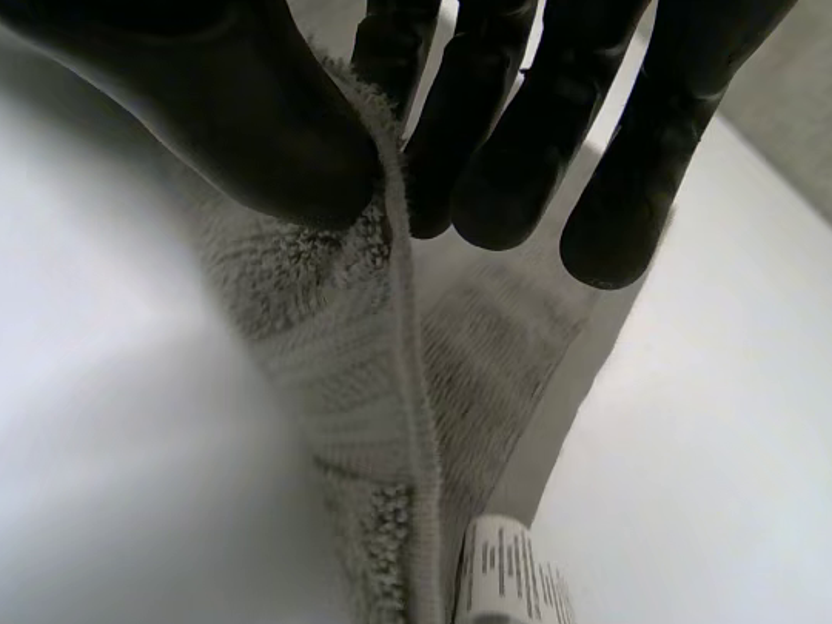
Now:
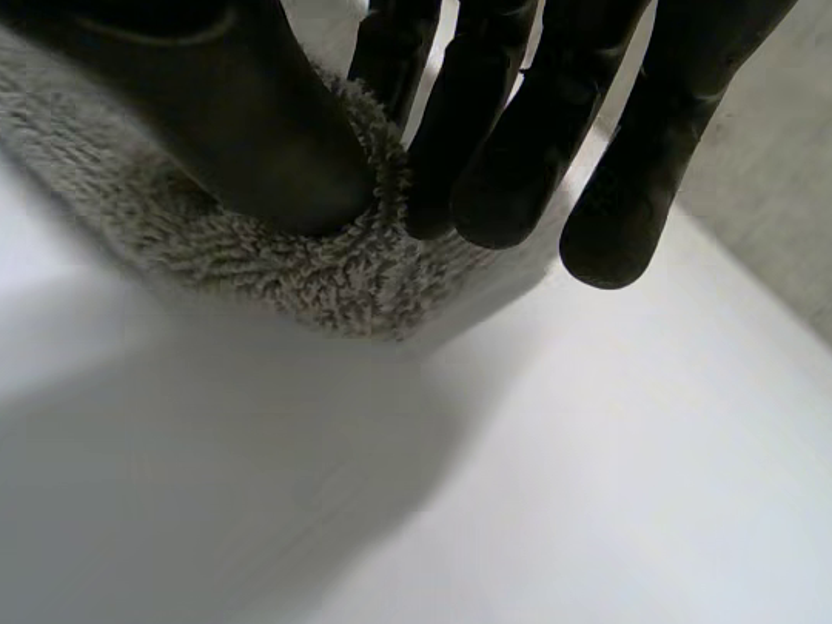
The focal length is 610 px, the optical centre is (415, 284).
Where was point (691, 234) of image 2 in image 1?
out of view
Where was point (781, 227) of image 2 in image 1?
out of view
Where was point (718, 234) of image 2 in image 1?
out of view
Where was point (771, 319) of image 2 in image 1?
out of view
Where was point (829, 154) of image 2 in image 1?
out of view
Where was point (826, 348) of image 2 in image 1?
out of view
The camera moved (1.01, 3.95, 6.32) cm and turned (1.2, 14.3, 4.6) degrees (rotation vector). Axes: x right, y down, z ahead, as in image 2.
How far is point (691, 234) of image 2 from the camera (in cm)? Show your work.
Same point in image 1: out of view, so can't triangulate
Depth ≈ 55.8 cm
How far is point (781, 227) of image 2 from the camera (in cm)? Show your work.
Same point in image 1: out of view, so can't triangulate
Depth ≈ 56.0 cm
